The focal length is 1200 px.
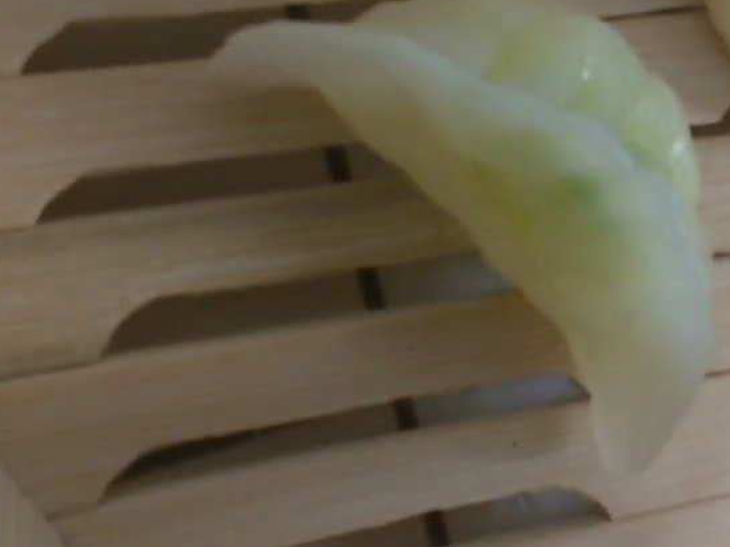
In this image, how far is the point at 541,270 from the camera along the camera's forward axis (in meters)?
0.112

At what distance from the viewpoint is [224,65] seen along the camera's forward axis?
0.119 m

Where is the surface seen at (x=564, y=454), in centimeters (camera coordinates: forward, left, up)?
(13.6, -2.3, -2.1)

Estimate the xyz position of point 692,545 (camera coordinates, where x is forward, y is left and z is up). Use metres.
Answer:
(0.141, -0.039, -0.032)

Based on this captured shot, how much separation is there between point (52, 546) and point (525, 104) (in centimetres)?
6.4

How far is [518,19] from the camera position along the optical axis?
0.109 metres

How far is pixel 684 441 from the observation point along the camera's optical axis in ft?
0.455

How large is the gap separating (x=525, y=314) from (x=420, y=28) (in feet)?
0.123

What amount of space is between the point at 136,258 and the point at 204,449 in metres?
0.022

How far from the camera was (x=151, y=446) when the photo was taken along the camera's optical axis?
0.412ft

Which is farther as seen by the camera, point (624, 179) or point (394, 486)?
point (394, 486)

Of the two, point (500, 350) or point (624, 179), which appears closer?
point (624, 179)

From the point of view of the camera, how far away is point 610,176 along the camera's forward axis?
0.104m

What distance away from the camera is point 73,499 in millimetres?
124

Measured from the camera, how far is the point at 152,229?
12.3cm

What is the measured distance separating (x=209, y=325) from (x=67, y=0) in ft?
0.116

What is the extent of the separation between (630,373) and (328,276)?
0.035m

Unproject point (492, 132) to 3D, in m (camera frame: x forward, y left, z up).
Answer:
(0.105, -0.011, 0.012)

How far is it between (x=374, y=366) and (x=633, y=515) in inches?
1.44

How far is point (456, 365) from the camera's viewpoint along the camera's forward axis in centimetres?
13.2
